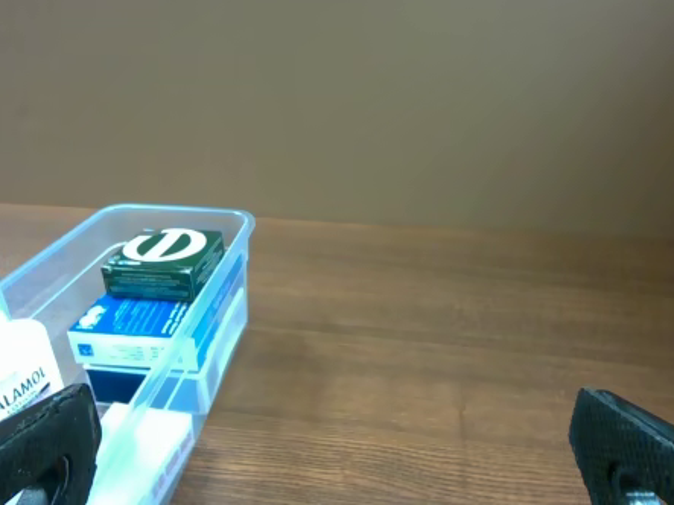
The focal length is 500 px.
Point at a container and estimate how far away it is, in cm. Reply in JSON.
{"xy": [54, 286], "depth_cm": 35.3}
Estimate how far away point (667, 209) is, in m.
0.595
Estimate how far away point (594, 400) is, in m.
0.089
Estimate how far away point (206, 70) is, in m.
0.563
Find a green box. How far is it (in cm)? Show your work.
Location: (162, 266)
Edges: (104, 264), (216, 264)
Span in pixels = 216 − 104 = 112 px
Real span ≈ 7.2 cm
Distance from the camera = focal length × real span / span in pixels = 500 × 7.2 / 112 = 32.1 cm
